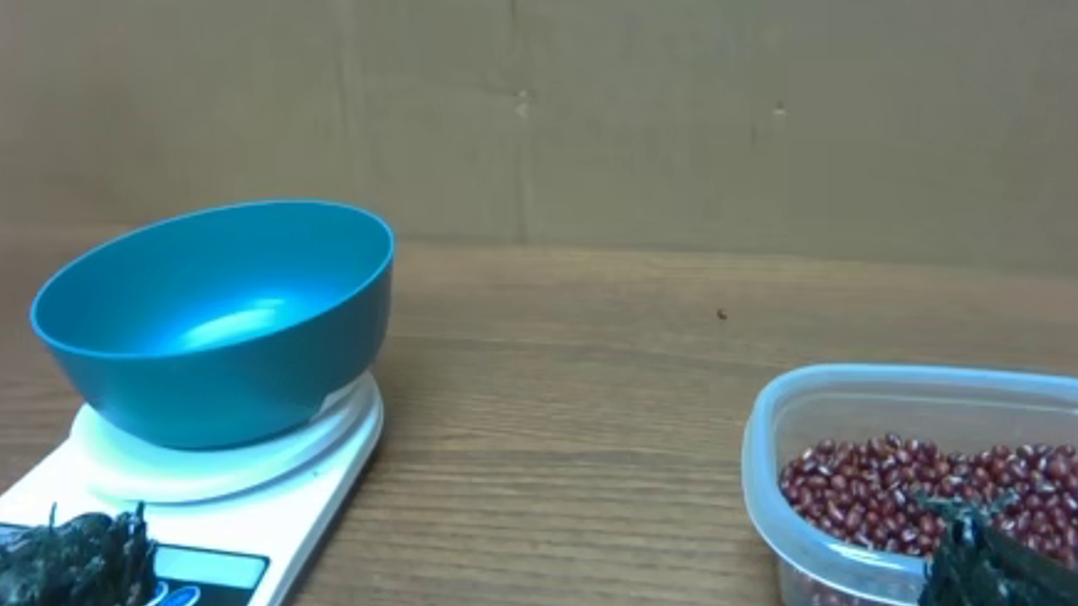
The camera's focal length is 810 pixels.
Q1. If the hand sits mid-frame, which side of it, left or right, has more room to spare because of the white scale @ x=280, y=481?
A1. right

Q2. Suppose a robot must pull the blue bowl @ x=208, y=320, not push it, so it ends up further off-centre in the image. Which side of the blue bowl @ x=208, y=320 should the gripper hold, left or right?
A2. left

